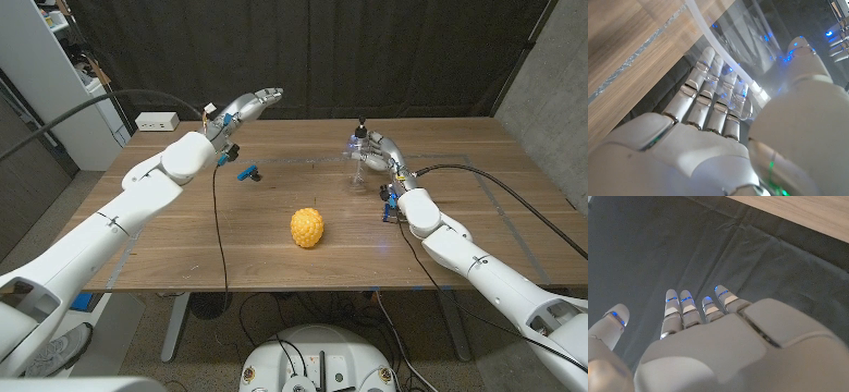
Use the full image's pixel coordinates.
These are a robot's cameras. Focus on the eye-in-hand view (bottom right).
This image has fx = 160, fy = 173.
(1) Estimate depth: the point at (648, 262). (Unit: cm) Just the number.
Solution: 60.4
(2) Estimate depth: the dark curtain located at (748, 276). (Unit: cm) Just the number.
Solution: 52.1
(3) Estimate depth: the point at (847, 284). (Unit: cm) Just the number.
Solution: 46.9
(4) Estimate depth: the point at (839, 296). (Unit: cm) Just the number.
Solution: 47.4
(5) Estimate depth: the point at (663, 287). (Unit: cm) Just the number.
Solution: 59.1
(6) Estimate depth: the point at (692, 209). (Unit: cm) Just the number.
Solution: 55.9
